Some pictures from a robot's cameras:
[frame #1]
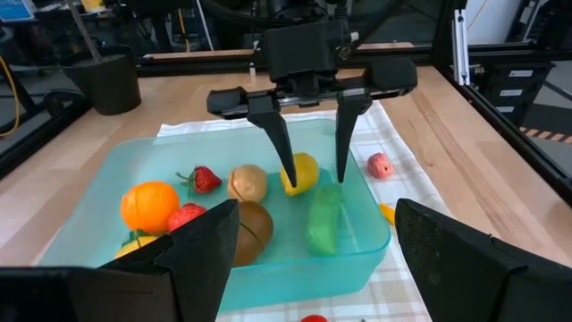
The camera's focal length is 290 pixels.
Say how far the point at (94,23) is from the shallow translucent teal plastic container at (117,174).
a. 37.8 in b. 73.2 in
b
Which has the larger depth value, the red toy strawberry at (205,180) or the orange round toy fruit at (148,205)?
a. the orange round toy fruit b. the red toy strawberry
b
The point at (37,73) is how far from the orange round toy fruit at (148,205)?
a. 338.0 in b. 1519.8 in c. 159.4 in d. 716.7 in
c
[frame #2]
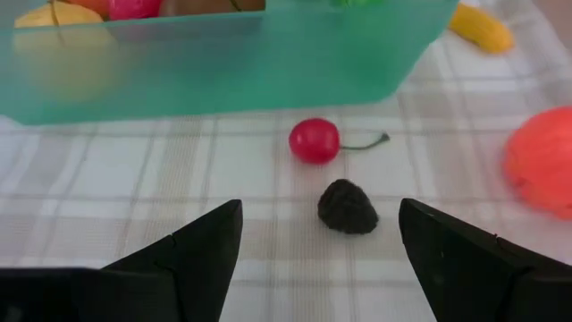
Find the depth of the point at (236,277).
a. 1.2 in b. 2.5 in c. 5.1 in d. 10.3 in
c
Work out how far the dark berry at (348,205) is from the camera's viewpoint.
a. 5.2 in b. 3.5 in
a
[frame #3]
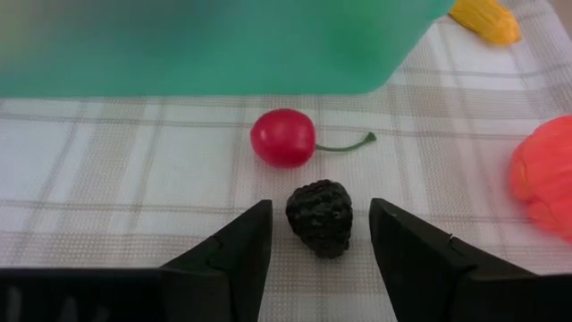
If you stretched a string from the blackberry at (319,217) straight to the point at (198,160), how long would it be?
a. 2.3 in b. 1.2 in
a
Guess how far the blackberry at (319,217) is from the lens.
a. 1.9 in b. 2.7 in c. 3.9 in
c
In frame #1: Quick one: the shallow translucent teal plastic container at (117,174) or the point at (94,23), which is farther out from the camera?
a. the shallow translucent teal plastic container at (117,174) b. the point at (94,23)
b
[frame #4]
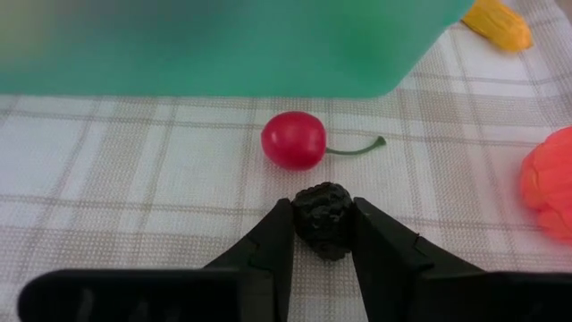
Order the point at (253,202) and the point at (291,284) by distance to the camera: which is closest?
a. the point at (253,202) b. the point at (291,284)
b
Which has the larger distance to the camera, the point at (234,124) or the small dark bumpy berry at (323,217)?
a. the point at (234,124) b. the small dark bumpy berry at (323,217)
a
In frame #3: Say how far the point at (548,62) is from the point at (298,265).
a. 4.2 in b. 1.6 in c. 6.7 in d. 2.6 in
c
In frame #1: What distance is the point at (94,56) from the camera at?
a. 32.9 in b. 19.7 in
b
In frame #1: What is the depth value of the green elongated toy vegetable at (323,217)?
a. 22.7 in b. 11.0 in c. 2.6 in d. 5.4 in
b
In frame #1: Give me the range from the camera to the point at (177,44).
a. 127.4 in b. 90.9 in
b
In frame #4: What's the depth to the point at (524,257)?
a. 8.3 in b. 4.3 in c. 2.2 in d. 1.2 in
b
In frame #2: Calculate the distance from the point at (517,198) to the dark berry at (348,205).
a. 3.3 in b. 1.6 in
a
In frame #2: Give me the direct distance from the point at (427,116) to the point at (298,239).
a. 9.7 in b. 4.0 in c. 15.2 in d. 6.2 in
b
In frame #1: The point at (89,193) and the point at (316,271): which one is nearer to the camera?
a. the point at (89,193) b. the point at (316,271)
b
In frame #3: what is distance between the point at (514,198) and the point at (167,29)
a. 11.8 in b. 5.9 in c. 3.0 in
b
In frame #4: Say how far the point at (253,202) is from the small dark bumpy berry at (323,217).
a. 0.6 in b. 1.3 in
b
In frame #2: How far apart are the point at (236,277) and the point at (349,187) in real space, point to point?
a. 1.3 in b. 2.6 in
b
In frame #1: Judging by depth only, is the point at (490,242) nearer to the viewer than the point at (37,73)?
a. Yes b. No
a
